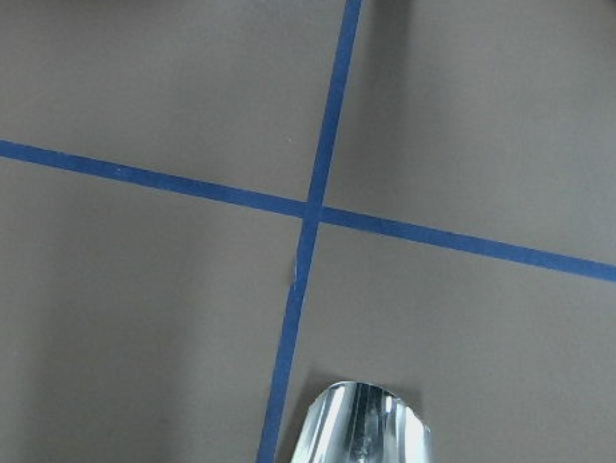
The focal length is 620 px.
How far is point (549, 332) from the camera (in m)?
0.379
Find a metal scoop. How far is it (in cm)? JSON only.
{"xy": [361, 430], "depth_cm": 35.6}
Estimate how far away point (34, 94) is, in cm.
38.6
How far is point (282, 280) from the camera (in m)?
0.377
